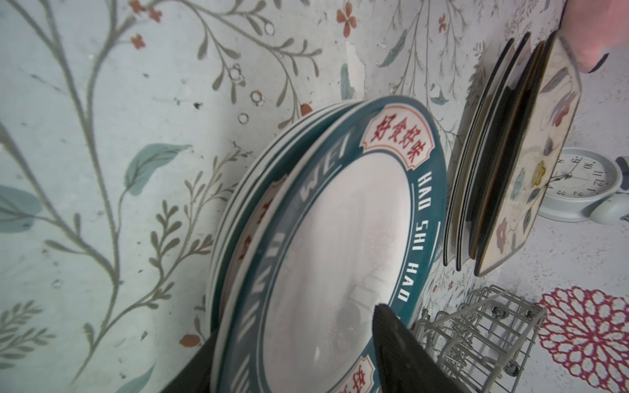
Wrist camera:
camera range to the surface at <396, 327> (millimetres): 77
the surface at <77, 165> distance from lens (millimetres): 77
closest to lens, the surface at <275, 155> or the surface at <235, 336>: surface at <235, 336>
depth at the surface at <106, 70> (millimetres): 76
